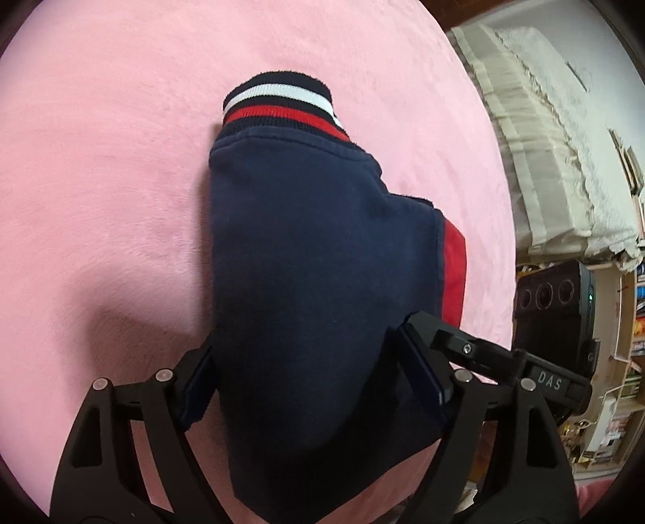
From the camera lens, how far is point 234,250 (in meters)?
0.097

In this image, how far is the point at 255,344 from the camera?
8.9 cm

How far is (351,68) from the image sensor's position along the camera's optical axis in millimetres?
216

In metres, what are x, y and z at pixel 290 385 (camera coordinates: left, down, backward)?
(0.011, 0.049, -0.088)

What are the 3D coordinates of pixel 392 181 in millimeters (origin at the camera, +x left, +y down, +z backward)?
(-70, -75, -222)

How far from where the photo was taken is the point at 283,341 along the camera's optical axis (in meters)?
0.090

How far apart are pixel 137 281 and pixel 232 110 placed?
0.332ft

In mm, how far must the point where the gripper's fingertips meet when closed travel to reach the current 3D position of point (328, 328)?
33

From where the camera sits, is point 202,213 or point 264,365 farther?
point 202,213

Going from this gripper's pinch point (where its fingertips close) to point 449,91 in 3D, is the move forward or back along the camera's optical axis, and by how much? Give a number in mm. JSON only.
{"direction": "forward", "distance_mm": 275}

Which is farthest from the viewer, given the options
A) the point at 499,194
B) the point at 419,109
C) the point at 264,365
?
the point at 499,194

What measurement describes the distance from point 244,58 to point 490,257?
0.470m

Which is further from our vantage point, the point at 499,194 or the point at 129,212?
the point at 499,194

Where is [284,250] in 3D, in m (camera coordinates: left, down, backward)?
(0.014, -0.004, -0.096)

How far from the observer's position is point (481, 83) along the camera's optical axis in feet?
3.999

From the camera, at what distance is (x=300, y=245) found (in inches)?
3.90

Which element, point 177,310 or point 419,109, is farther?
point 419,109

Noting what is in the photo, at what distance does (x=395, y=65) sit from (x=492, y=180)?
0.368 meters

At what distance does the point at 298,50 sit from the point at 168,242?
214mm

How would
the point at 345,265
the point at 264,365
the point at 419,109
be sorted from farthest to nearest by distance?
the point at 419,109
the point at 345,265
the point at 264,365

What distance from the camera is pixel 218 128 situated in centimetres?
13.3

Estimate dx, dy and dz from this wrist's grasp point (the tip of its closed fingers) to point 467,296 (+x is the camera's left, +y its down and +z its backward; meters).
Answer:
(-0.207, 0.017, -0.168)

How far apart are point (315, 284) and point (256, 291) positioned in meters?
0.023

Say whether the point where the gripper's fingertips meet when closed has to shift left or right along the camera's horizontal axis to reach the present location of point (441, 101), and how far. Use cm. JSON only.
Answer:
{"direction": "right", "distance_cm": 23.0}

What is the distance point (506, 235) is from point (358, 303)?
0.589 m

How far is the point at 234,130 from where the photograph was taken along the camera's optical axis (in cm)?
10.0

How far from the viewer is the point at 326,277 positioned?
0.335ft
